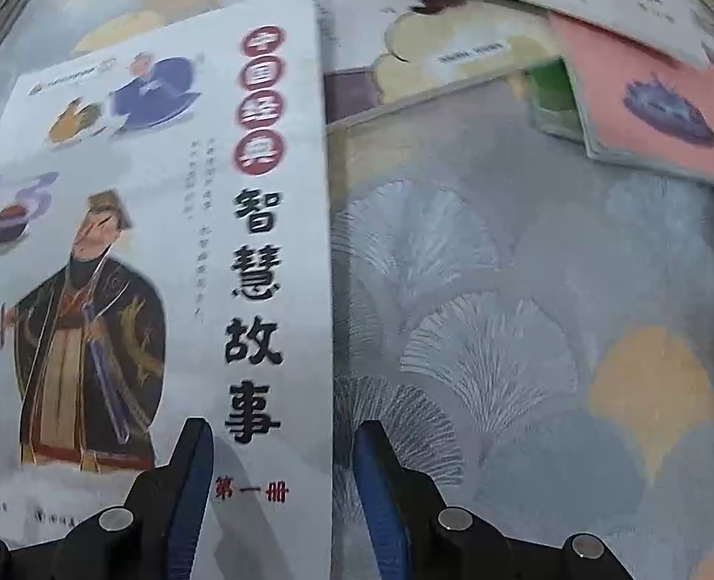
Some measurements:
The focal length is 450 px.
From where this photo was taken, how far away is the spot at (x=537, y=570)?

The depth of the spot at (x=537, y=570) is 0.068 meters.

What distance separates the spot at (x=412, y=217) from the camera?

The distance from the camera to the spot at (x=412, y=217) is 0.142 meters.

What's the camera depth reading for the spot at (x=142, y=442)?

From where the picture was taken, the spot at (x=142, y=442) is about 0.117 meters away.

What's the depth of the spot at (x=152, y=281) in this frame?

The depth of the spot at (x=152, y=281) is 0.133 meters.

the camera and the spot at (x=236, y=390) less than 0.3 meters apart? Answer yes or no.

yes

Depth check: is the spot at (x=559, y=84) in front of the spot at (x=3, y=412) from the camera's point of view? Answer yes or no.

no

